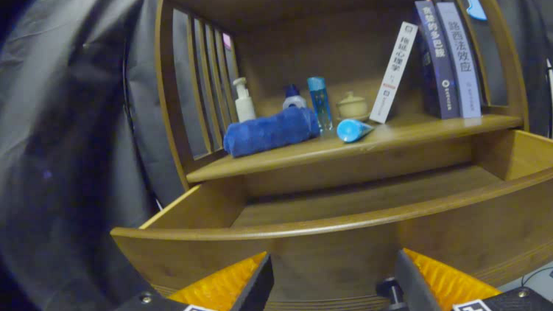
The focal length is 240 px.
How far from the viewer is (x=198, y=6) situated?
406 millimetres

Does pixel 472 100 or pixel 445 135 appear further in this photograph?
pixel 472 100

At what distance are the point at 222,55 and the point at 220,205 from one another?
1.361ft

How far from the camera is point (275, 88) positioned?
650 millimetres

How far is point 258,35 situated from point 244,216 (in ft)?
1.831

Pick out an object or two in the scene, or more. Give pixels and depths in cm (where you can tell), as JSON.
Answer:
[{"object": "countertop", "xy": [419, 132], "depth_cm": 28.4}, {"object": "dark drawer knob", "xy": [391, 294]}, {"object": "small blue-capped bottle", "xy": [292, 99], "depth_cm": 59.3}, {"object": "rolled blue towel", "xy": [270, 132], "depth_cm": 41.4}, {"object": "small cream lidded jar", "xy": [352, 106], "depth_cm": 51.3}, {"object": "white pump bottle", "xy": [242, 100], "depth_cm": 58.3}]

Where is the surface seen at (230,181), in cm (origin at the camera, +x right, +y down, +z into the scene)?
(-8.8, 5.4, 44.3)

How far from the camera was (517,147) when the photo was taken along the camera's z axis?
0.219 m

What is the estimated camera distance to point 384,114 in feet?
1.465

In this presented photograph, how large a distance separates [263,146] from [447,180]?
0.334m

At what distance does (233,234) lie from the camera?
154mm

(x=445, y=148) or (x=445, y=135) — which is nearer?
(x=445, y=135)

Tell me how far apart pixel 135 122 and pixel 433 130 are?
81.5 cm

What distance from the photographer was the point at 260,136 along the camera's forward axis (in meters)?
0.410

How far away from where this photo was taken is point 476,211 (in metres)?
0.107

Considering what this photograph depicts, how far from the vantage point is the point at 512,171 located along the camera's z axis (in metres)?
0.237

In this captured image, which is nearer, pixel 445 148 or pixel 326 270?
pixel 326 270

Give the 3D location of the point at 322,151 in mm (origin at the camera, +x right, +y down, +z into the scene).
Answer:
(57, -6, 300)
